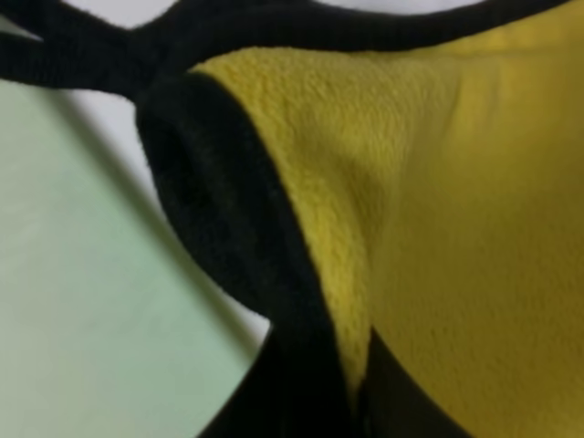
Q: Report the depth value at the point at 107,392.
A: Close to 9.7in.
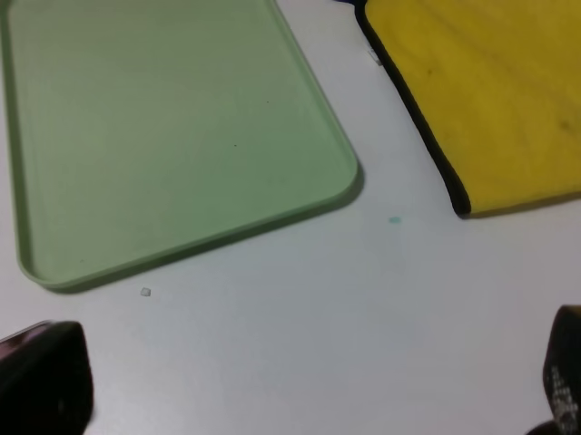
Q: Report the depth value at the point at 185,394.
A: Close to 14.3in.
